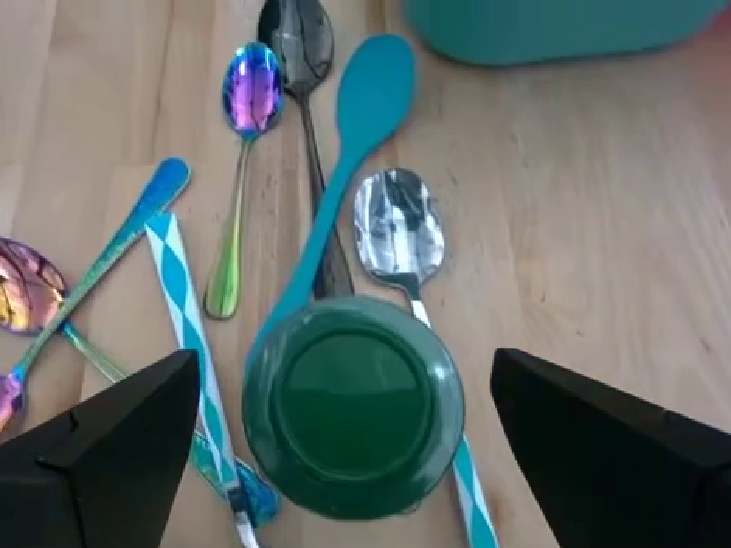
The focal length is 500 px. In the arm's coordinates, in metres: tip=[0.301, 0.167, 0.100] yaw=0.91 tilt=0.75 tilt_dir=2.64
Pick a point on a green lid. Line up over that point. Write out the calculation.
Green lid: at (351, 407)
Spot straight below the gripper: (344, 366)
Offset right in the picture ≈ 0.001 m
Offset up in the picture ≈ -0.009 m
Picture right, in the arm's axes = (cos(yaw), sin(yaw)) = (cos(0.91), sin(0.91)) = (0.614, 0.790)
Picture up, in the arm's axes = (-sin(yaw), cos(yaw)) = (-0.790, 0.614)
Move = offset right · picture right + offset up · picture up = 0.001 · (0.614, 0.790) + (-0.009) · (-0.790, 0.614) = (0.008, -0.005) m
New position = tip + move = (0.301, 0.167) + (0.008, -0.005) = (0.309, 0.162) m
Length of the move = √(0.008² + (-0.005)²) = 0.009 m
Lined up before the move (within 0.02 m)? 0.009 < 0.02, so yes
